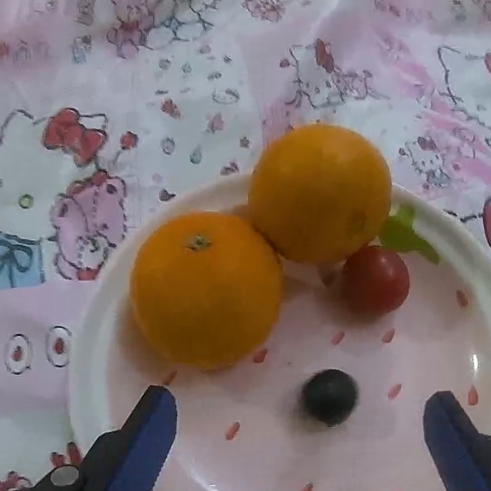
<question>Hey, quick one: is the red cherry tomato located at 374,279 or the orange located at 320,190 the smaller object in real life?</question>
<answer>red cherry tomato</answer>
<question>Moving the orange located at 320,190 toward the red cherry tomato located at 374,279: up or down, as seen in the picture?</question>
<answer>down</answer>
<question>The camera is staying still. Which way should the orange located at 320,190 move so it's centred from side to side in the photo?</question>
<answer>left</answer>
